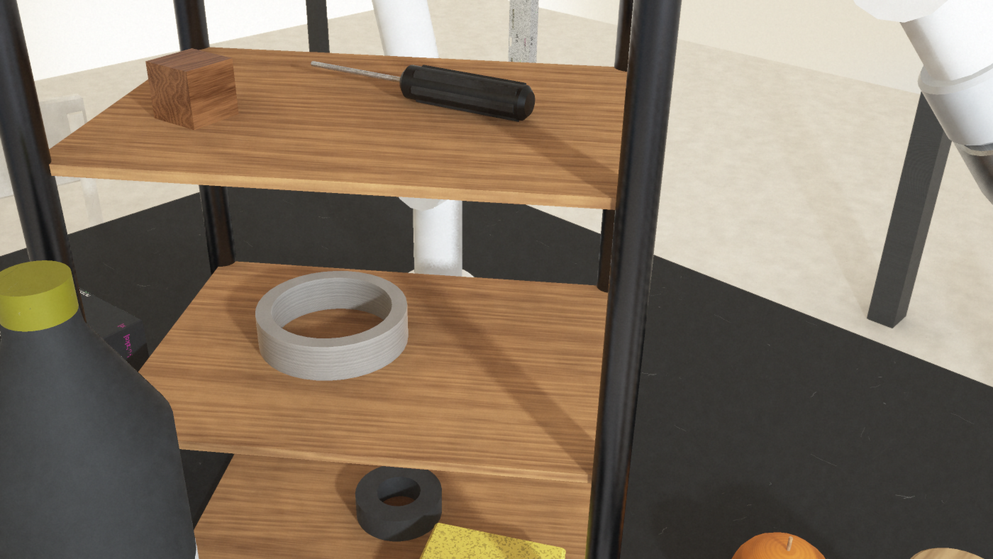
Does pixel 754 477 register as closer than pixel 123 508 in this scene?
No

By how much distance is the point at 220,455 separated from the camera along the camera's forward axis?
774mm

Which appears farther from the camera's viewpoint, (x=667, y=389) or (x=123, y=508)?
(x=667, y=389)

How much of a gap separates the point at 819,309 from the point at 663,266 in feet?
6.434

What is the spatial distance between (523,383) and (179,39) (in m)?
0.317

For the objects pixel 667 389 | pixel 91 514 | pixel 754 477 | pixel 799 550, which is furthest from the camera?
pixel 667 389

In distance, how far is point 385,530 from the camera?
68.2 centimetres

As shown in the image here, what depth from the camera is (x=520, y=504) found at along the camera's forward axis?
2.370ft

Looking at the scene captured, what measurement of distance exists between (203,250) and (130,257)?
0.257 feet

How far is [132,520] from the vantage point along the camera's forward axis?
16.08 inches

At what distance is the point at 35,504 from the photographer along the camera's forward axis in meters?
0.384

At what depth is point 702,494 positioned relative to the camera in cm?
74.5

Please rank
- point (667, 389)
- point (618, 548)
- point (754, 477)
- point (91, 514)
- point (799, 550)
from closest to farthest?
1. point (91, 514)
2. point (618, 548)
3. point (799, 550)
4. point (754, 477)
5. point (667, 389)

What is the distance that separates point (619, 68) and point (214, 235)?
311 millimetres

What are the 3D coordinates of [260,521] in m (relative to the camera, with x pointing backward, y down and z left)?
(-0.702, 0.176, 0.172)

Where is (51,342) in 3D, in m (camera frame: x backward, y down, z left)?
(-0.384, 0.025, 0.178)

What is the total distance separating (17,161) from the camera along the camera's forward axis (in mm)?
445

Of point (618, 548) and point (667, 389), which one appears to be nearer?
point (618, 548)

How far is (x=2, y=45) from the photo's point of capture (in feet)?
1.377

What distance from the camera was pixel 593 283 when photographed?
40.86 inches

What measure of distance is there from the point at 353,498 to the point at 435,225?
0.937 ft

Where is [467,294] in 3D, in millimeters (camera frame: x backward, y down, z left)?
(-677, 10, 21)

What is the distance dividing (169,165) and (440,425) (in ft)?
0.671
